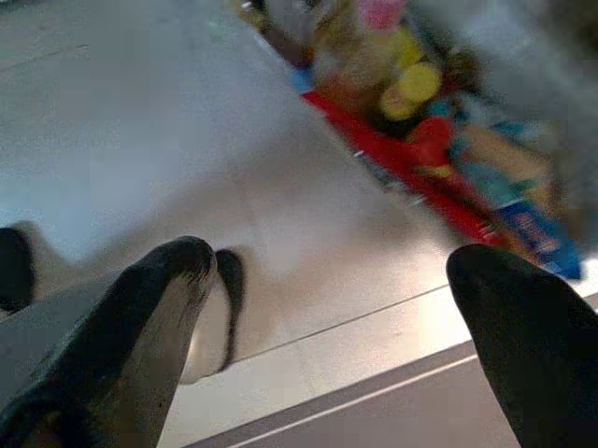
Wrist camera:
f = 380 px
- Find the depth of pixel x=380, y=317. Tell me briefly.
- 0.637 metres.
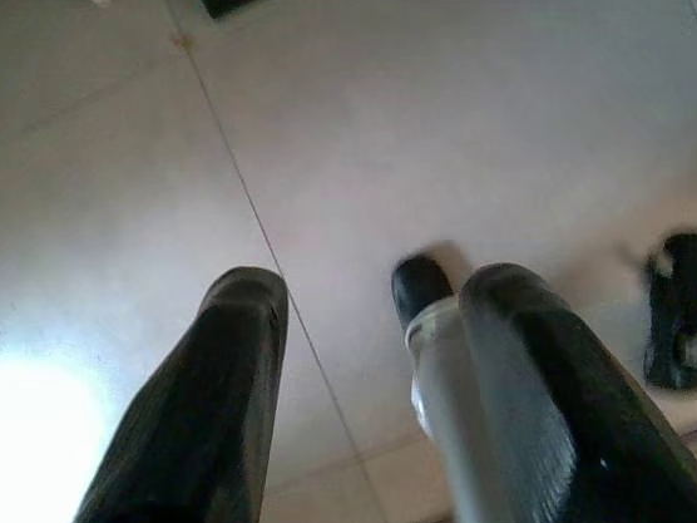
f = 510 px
- Find the depth of the floor tiles @ x=0, y=434. Tell me briefly.
- 0.729 metres.
